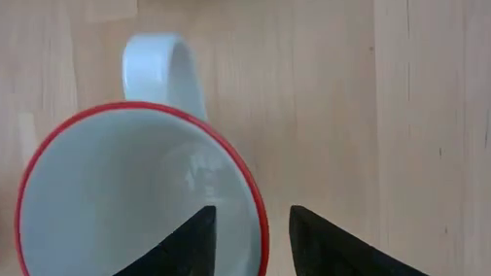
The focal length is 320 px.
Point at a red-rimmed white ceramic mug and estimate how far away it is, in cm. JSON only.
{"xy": [99, 222], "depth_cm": 13.6}
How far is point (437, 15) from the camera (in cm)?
17.9
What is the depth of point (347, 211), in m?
0.196
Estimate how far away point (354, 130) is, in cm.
19.1
